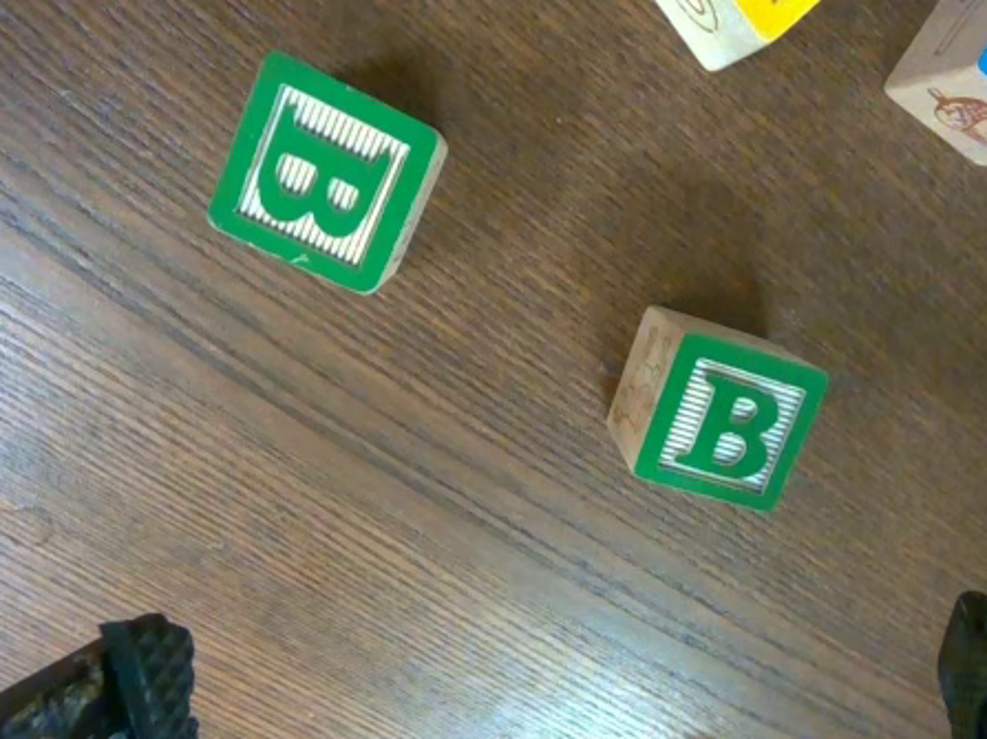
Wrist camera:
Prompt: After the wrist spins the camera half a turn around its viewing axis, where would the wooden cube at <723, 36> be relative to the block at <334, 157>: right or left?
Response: left

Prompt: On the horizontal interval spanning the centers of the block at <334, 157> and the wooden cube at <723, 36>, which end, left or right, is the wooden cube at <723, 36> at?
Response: right

